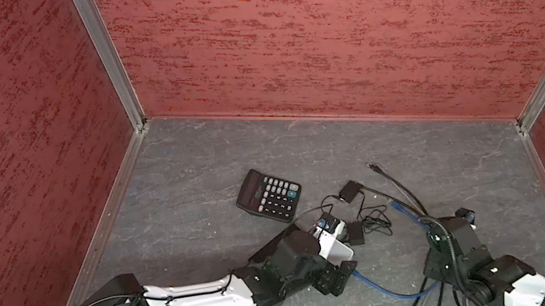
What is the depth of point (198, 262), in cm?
94.6
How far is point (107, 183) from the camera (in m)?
1.112
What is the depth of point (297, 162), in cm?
113.8
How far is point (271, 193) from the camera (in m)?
1.040
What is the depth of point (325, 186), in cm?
108.8
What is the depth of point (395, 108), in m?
1.246
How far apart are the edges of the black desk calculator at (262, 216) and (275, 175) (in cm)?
11.7
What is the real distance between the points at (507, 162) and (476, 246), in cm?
56.9
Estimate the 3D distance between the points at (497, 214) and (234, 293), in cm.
73.8
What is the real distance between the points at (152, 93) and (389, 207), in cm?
75.9
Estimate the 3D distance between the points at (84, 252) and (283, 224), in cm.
49.9
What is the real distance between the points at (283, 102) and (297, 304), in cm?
60.1
